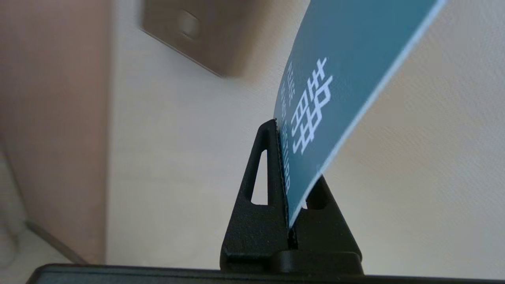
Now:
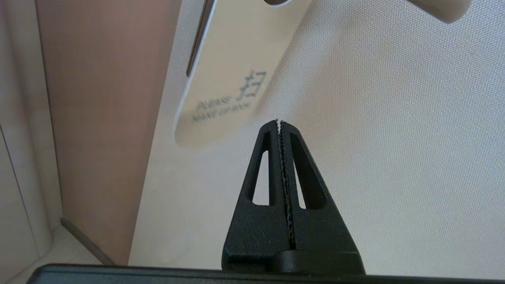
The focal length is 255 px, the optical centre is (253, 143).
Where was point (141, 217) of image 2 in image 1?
[108, 222]
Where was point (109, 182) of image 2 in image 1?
[69, 179]
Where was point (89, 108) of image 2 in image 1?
[27, 90]
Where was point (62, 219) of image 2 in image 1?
[27, 222]
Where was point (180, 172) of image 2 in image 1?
[146, 170]
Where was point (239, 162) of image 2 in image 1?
[223, 156]
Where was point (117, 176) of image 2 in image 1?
[78, 172]
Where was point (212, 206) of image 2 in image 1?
[191, 210]
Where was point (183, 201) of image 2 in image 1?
[155, 205]
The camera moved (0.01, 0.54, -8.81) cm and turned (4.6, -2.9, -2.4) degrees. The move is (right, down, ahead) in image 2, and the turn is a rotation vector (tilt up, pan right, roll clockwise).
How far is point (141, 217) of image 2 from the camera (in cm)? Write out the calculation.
Same point in image 1: (108, 222)
Lens distortion: small
Corrected for the turn = (108, 222) rotated by (-4.6, 2.9, 2.4) degrees = (117, 237)
Shift in x = 117 - 141 = -24 px
Pixels from centre = 117 - 253 = -136 px
Depth = (focal length · move right - pixels from centre · move ahead) / shift = (255 · 0.01 - (-136) · (-8.81)) / (-24) = (2.55 - 1198.16) / (-24) = -1195.61 / (-24) = 49.8 cm
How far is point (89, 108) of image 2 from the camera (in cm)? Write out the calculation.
Same point in image 1: (27, 90)
Lens distortion: small
Corrected for the turn = (27, 90) rotated by (-4.6, 2.9, 2.4) degrees = (54, 104)
Shift in x = 54 - 89 = -35 px
Pixels from centre = 54 - 253 = -199 px
Depth = (focal length · move right - pixels from centre · move ahead) / shift = (255 · 0.01 - (-199) · (-8.81)) / (-35) = (2.55 - 1753.19) / (-35) = -1750.64 / (-35) = 50.0 cm
